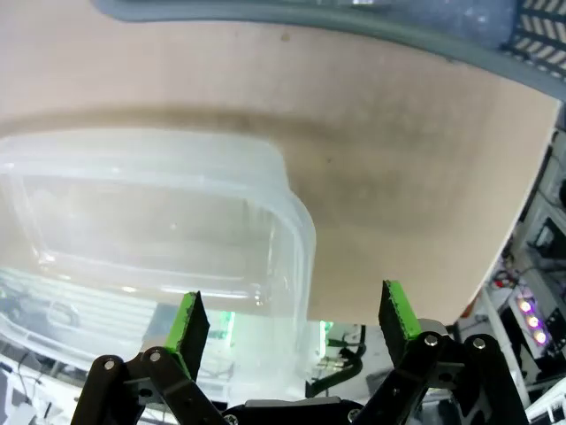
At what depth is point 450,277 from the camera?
282 mm

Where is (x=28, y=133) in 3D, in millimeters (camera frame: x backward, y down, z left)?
(-217, -77, 229)

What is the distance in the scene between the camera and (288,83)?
196mm

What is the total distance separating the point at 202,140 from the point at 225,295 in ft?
0.517

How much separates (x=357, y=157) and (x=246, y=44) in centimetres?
10.8

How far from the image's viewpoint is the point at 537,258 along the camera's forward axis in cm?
106.8

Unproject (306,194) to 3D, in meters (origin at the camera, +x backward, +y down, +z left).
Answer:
(-0.241, -0.019, -0.017)

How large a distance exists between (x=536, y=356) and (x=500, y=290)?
465 millimetres

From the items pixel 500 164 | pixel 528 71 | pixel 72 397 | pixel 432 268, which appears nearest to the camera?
pixel 528 71

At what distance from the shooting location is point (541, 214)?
102.7 cm

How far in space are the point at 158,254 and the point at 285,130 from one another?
0.545 ft

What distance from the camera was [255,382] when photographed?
0.364 m

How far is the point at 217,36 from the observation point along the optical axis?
0.179 m

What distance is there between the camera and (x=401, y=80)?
7.40 inches

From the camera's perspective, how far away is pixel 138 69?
0.627ft

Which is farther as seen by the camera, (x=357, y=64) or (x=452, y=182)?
(x=452, y=182)

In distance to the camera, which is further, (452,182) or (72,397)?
(72,397)
